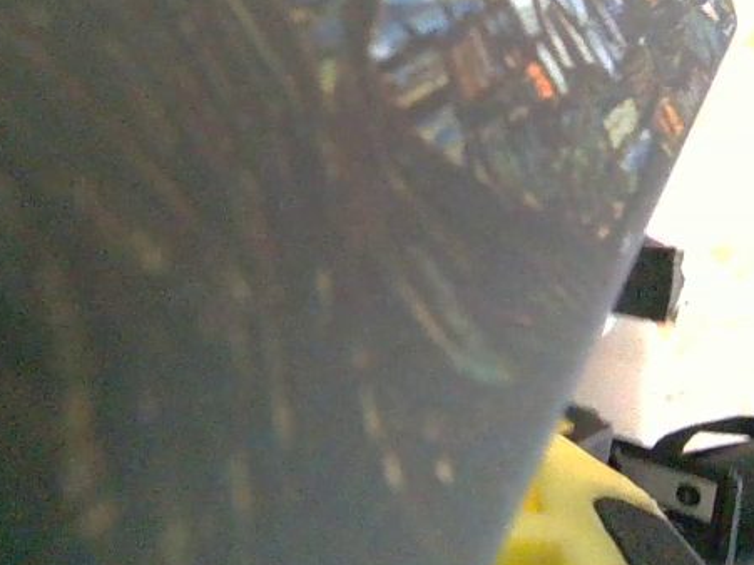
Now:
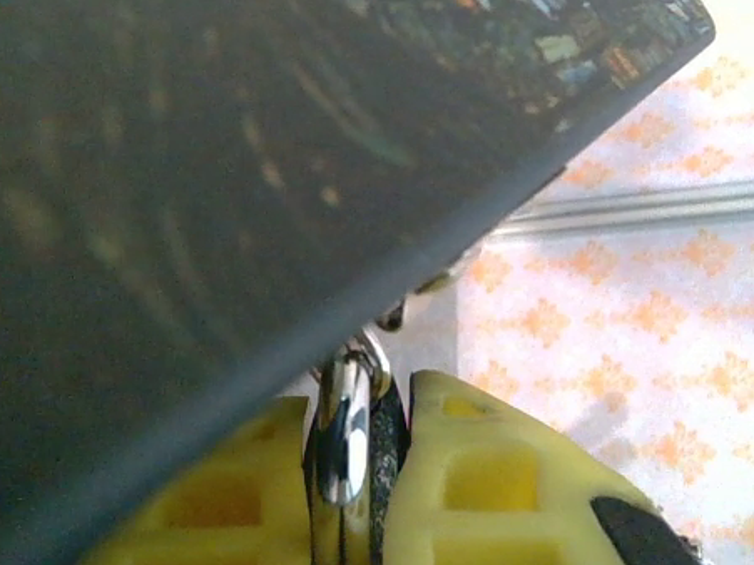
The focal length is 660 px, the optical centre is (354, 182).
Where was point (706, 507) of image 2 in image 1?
[677, 232]
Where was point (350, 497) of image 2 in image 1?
moved
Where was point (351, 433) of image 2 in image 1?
moved
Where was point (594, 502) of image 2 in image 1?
on the gripper
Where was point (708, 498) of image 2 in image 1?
[679, 224]
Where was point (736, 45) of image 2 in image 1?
out of view
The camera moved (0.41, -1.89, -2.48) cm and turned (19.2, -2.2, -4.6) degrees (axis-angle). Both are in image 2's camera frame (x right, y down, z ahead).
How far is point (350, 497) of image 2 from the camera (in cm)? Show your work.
Same point in image 1: it moved, so can't triangulate
Depth ≈ 6.6 cm
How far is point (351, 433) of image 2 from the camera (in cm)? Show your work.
Same point in image 1: it moved, so can't triangulate
Depth ≈ 7.5 cm
